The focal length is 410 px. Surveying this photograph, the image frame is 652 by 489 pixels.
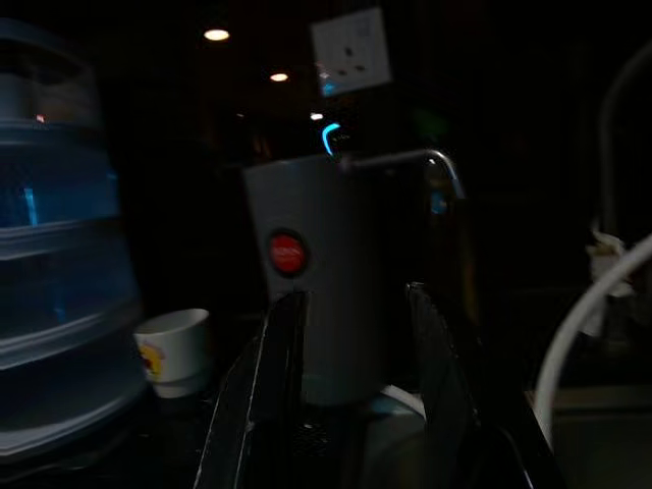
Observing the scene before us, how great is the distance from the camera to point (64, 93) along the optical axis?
0.481 metres

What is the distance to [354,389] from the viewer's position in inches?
15.84

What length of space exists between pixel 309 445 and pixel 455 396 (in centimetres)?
36.4

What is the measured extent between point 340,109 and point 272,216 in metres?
0.181

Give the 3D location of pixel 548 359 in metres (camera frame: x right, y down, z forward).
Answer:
(0.161, 0.087, 0.295)

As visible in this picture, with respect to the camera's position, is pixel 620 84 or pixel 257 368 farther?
pixel 620 84

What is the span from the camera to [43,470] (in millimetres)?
407

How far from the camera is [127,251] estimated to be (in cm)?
53.5

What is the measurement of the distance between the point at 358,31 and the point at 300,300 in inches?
17.79

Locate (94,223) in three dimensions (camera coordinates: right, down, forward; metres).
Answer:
(-0.269, -0.016, 0.494)

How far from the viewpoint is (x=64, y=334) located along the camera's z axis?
0.437m

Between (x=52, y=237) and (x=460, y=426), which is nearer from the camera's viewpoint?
(x=460, y=426)

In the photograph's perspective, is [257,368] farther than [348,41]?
No

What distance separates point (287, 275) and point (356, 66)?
0.257m

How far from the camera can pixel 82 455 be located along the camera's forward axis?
42.2 centimetres

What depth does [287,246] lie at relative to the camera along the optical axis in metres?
0.387

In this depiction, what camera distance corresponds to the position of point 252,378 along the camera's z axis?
72mm

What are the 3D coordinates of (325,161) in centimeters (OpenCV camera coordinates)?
(0.3, -6.8, 37.6)

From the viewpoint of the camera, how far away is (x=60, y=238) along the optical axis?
1.489 ft

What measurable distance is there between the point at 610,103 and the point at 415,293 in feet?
1.406

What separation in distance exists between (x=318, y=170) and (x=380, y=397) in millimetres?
252
